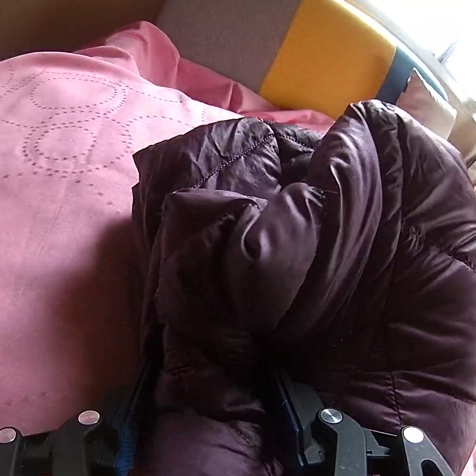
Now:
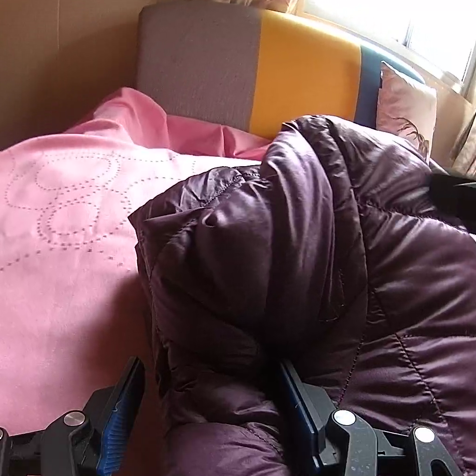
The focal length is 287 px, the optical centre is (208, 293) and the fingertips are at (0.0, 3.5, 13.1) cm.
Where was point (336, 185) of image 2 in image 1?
[387, 202]
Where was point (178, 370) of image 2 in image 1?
[172, 353]
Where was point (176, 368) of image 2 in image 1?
[170, 350]
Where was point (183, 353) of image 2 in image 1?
[182, 340]
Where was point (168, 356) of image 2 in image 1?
[164, 336]
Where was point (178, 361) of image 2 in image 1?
[175, 345]
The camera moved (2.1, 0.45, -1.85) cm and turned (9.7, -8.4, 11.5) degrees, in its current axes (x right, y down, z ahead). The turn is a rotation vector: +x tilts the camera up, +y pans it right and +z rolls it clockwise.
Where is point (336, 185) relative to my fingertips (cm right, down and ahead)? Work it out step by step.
In image 1: (387, 202)
Lens distortion: too large to triangulate
Depth by eye ≈ 12.4 cm
Right of the camera ≈ 6.3 cm
Down from the camera ≈ -5.3 cm
Offset = (right, down, depth) - fingertips = (6.3, -5.3, 12.4) - (0.0, 3.5, 13.1) = (6.3, -8.8, -0.7) cm
Is that point where the fingertips would close? no
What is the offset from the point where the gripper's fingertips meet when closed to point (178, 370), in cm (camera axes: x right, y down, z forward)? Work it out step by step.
In image 1: (172, 353)
Lens distortion: small
With the camera's turn undone = (172, 353) rotated by (-9.7, 8.4, -11.5) degrees = (232, 408)
Disparity in x = 232 - 178 = 54 px
Pixels from centre = 232 - 208 = 24 px
Depth = (focal length × move right - pixels from centre × move ahead) / disparity = (287 × 2.1 - 24 × (-1.85)) / 54 = (602.7 - (-44.4)) / 54 = 647.1 / 54 = 12.0 cm
Right of the camera = (x - centre x) × depth / focal length = (178 - 208) × 12.0 / 287 = -1.3 cm
Down from the camera = (y - centre y) × depth / focal length = (370 - 293) × 12.0 / 287 = 3.2 cm
Offset = (right, down, depth) - fingertips = (-1.3, 3.2, 12.0) - (0.0, 3.5, 13.1) = (-1.3, -0.3, -1.1) cm
Is that point where the fingertips would close? yes
